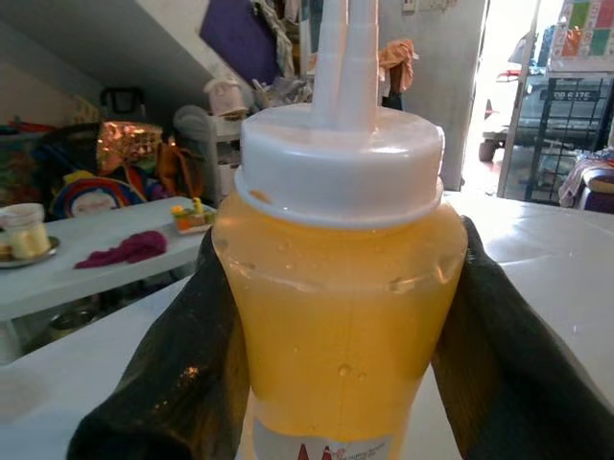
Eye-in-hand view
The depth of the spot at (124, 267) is 968 mm.
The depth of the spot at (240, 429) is 65 mm.
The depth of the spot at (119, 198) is 1433 mm.
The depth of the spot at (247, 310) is 63 mm.
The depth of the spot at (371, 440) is 83 mm.
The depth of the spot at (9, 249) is 990 mm.
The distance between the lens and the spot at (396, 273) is 60 mm.
